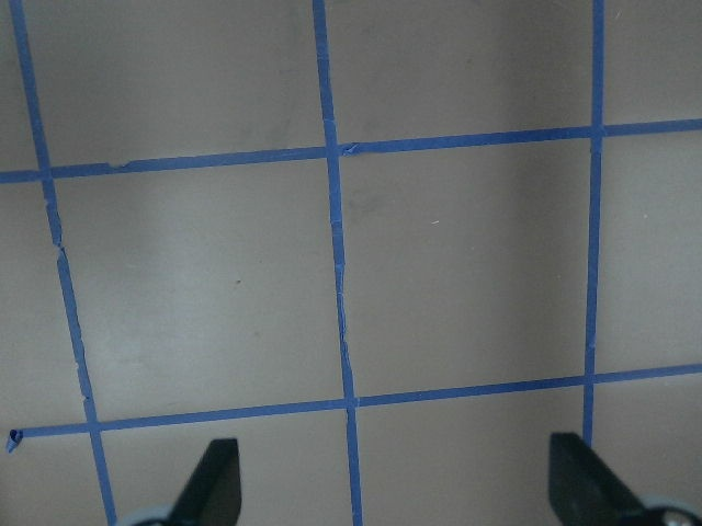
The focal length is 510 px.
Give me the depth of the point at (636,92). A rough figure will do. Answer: 447 mm.
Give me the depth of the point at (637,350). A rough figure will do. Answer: 500 mm.
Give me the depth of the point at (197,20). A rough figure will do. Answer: 413 mm.
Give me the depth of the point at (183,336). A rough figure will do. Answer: 468 mm.
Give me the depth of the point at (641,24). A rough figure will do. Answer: 435 mm.
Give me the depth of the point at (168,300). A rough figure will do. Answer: 460 mm.
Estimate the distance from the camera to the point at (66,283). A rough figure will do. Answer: 449 mm.
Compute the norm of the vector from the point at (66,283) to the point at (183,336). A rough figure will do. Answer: 112 mm.
